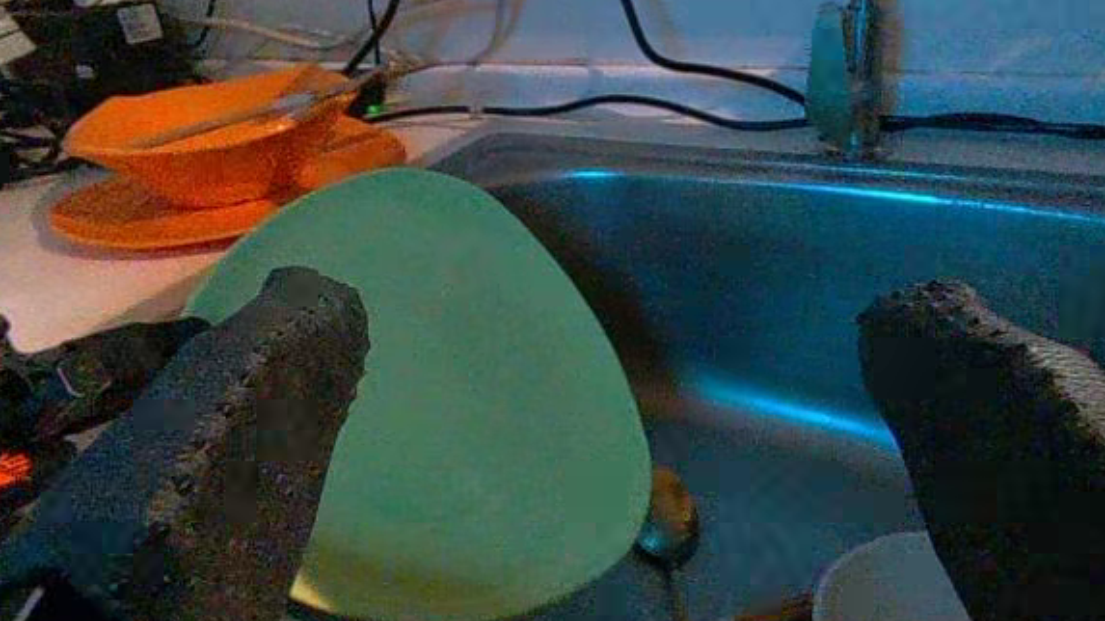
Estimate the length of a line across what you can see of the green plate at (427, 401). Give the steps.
True size ≈ 21.6 cm
Edges: (345, 181), (508, 616)
Apparent size = √((508 - 345)² + (616 - 181)²) = 465 px
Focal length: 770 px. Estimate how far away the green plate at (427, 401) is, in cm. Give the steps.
Depth = focal length × true size / apparent size = 770 × 21.6 / 465 = 35.8 cm
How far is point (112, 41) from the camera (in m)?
0.723
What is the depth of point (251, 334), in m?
0.078
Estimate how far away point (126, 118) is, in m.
0.539
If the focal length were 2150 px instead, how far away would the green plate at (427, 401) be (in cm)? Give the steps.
Depth = focal length × true size / apparent size = 2150 × 21.6 / 465 = 99.9 cm
